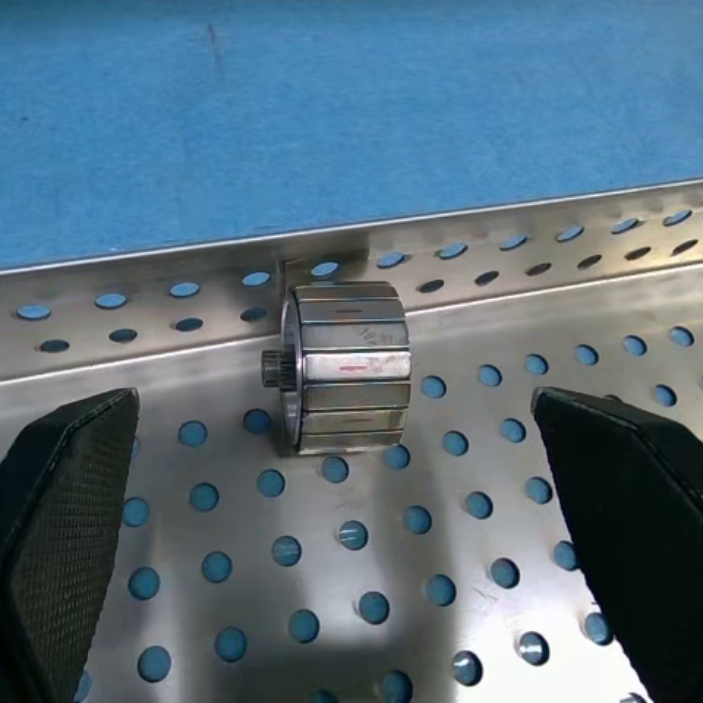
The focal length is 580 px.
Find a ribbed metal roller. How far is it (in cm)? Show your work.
Position in the image: (341, 365)
Edge pixels: (333, 283), (340, 451)
Apparent size = √((340 - 333)² + (451 - 283)²) = 168 px
True size ≈ 3.4 cm
Depth = focal length × true size / apparent size = 580 × 3.4 / 168 = 11.7 cm
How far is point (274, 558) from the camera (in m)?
0.121
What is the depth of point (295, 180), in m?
0.163
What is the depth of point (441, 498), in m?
0.129
